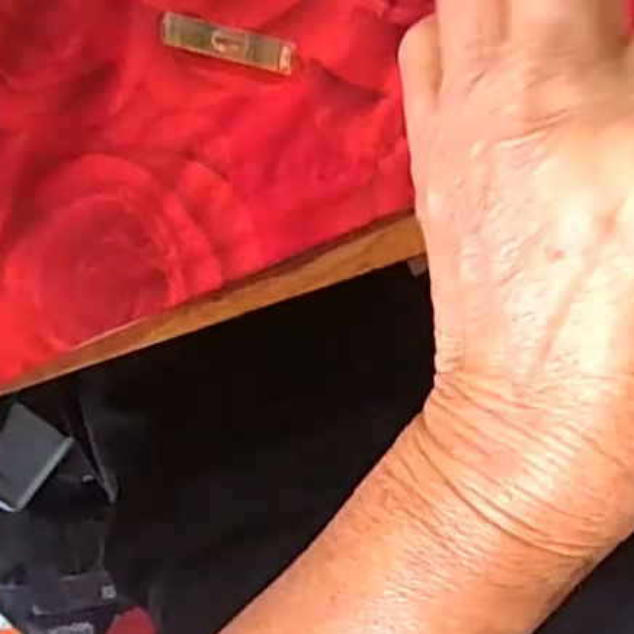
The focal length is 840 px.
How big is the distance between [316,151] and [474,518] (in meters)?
0.140

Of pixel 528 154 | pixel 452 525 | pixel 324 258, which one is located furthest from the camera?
pixel 324 258

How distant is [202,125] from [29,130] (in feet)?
0.176

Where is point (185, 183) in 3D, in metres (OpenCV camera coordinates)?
(-0.041, -0.042, 0.282)

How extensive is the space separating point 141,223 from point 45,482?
0.415 meters

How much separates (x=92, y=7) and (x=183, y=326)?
0.102m

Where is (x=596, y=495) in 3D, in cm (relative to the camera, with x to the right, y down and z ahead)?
(5.8, 3.7, 16.6)

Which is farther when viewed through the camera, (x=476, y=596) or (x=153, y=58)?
(x=153, y=58)

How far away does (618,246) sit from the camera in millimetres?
152

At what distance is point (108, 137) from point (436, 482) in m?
0.167

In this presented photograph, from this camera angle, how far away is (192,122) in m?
0.281

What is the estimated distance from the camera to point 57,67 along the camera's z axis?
283 millimetres

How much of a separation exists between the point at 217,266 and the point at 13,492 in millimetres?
425

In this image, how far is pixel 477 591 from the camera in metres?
0.174

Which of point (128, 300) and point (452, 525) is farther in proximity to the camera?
point (128, 300)

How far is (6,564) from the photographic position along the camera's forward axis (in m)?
0.659

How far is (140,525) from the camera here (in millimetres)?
367

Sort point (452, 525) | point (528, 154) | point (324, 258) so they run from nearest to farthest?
point (528, 154) < point (452, 525) < point (324, 258)

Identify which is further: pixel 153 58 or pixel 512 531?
pixel 153 58

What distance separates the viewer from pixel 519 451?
6.77 inches

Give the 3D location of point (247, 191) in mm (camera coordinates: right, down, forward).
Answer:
(-21, -39, 278)

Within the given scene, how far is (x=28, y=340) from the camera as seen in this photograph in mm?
285

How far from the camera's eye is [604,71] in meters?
0.156
